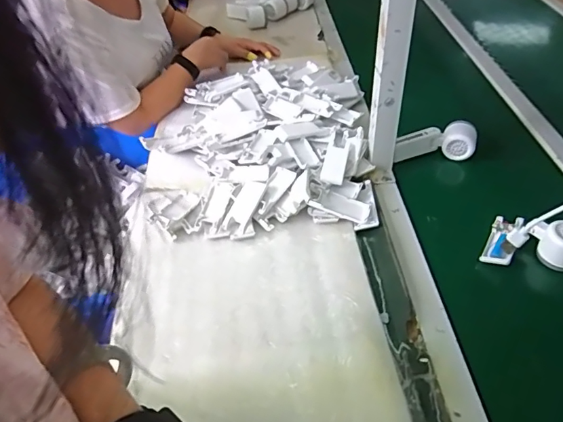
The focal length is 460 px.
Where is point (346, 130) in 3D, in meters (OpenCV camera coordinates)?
(0.121, -0.150, 0.857)

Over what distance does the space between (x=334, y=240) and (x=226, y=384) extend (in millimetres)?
277

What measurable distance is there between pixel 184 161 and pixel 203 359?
0.393 meters

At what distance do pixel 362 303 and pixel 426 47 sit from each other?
2.700ft

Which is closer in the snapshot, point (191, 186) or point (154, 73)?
point (191, 186)

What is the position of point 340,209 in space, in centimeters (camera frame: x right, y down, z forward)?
(9.4, -0.2, 73.5)

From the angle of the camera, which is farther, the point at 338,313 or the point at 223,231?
the point at 223,231

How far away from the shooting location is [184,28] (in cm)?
116.1

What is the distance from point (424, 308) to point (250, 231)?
0.934ft

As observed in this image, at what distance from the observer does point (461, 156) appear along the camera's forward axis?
847 mm

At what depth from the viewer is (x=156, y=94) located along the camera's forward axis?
3.390 feet

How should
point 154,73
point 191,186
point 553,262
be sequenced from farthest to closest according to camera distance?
point 154,73, point 191,186, point 553,262

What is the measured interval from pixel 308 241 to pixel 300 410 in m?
0.268

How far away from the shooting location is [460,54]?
3.783ft

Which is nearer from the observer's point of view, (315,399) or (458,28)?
(315,399)

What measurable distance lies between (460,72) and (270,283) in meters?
0.755

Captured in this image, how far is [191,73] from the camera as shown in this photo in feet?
3.357

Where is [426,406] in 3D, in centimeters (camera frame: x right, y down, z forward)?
(16.8, 22.6, 53.2)

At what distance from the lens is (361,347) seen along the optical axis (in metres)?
0.580

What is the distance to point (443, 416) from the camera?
0.524 m

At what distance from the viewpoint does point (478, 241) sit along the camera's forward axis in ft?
2.625

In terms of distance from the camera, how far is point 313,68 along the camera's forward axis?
1038mm

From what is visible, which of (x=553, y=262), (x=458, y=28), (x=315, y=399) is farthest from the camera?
(x=458, y=28)
